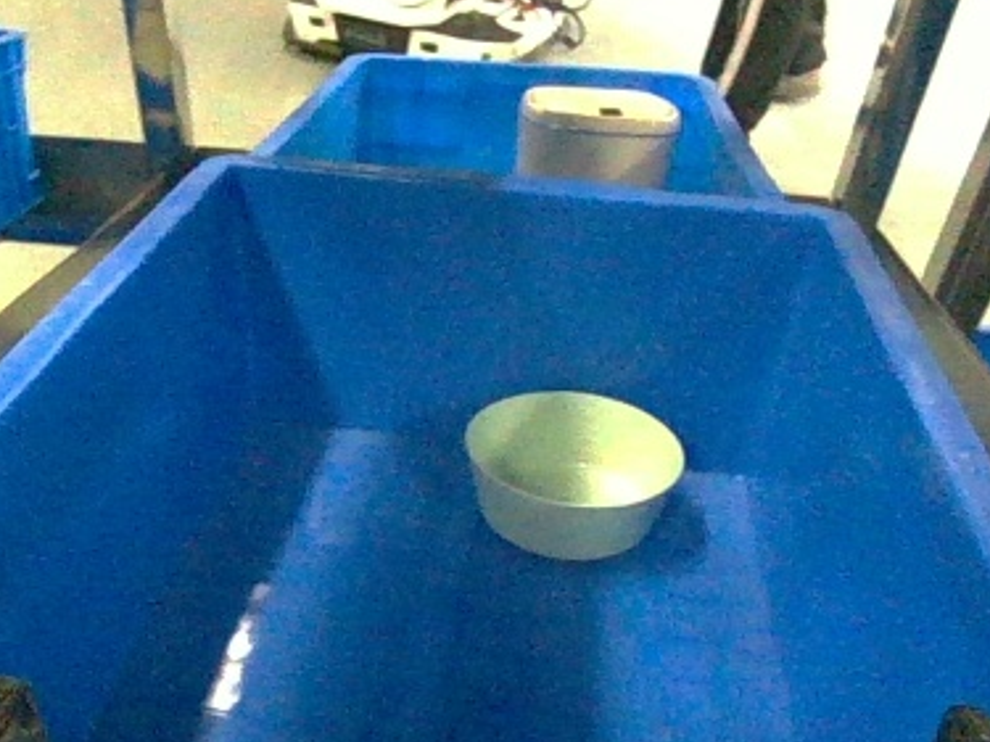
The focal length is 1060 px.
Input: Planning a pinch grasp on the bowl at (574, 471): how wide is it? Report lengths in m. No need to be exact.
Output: 0.11 meters.
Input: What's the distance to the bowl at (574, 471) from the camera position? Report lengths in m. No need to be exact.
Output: 0.64 meters.
